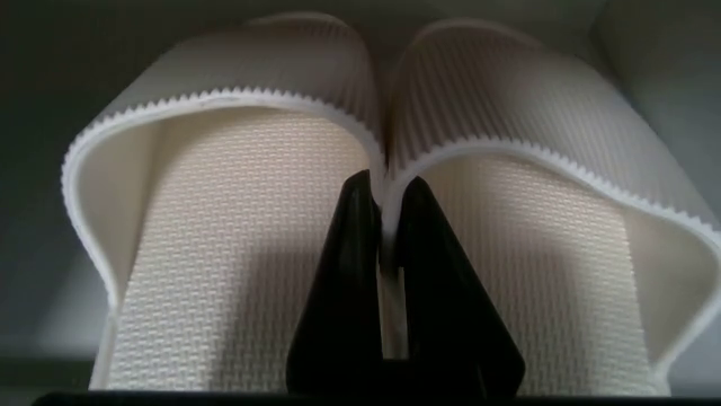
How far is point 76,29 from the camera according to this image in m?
0.195

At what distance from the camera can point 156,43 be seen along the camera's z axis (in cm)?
20.1

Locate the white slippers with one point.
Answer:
[225,259]
